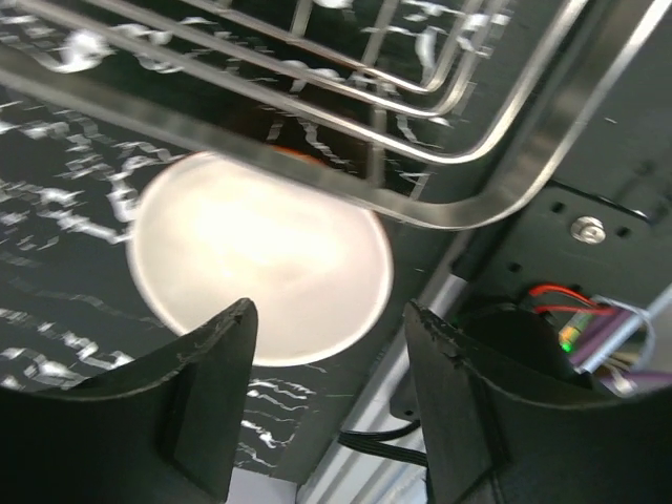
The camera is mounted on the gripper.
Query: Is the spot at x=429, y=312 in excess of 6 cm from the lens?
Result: Yes
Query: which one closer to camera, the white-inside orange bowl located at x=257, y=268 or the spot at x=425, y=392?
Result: The spot at x=425, y=392
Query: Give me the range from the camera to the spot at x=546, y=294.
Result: 24.7 cm
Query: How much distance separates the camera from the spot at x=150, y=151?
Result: 21.5 cm
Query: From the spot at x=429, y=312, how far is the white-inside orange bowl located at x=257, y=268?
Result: 11.1 cm
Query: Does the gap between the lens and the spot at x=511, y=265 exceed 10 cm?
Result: Yes
